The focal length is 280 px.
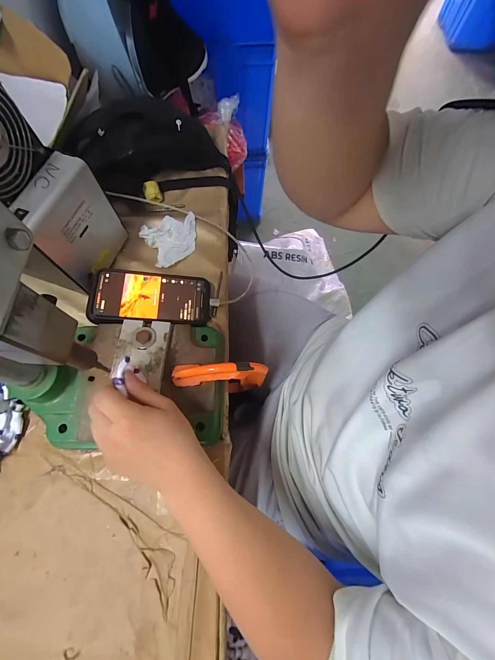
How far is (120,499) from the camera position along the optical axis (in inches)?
13.48

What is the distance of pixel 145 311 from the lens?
0.40 metres

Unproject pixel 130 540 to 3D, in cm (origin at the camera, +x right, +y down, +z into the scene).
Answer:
(-13.7, 24.6, 32.6)

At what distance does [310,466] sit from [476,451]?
0.24 m

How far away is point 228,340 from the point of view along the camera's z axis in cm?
42.3

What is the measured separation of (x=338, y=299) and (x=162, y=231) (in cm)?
90.9

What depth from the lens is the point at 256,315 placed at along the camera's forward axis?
562mm

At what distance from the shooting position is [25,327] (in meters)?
0.15

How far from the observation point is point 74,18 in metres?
0.52

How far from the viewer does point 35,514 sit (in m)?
0.34

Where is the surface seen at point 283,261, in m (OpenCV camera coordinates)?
(0.132, -0.255, 1.042)

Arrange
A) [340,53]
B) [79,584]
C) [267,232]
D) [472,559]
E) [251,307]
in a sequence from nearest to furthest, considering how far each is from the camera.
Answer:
[340,53]
[472,559]
[79,584]
[251,307]
[267,232]

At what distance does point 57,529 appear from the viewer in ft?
1.08

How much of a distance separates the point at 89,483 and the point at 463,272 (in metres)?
0.45

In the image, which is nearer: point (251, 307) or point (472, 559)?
point (472, 559)

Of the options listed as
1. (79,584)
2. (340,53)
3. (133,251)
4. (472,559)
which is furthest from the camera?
(133,251)

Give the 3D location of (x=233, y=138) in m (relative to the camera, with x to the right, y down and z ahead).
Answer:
(-0.040, -0.544, 0.794)

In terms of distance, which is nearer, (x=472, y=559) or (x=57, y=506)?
(x=472, y=559)

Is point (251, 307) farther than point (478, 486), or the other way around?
point (251, 307)

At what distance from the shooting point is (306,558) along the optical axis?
0.28 metres

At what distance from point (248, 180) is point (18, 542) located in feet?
4.12

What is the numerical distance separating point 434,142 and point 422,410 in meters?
0.23
